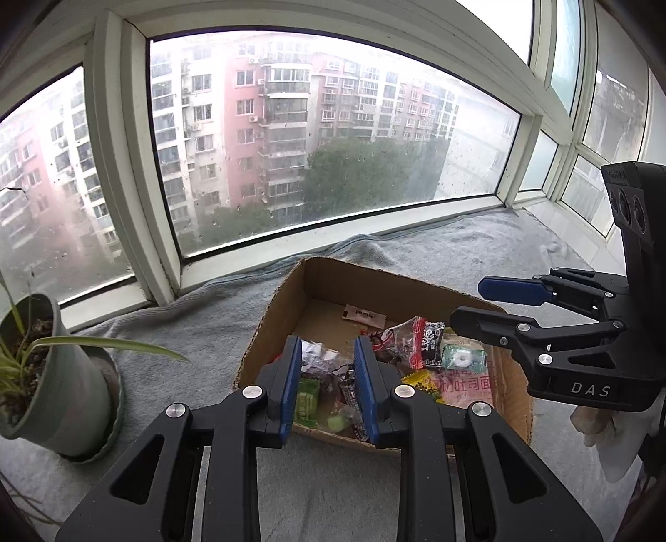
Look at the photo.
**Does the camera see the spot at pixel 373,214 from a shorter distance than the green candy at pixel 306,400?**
no

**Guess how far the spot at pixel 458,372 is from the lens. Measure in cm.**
20.3 cm

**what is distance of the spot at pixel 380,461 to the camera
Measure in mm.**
182 mm

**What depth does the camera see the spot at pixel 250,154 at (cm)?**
27.3 cm

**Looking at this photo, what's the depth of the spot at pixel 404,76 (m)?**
0.284 m

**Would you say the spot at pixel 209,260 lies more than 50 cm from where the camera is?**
no

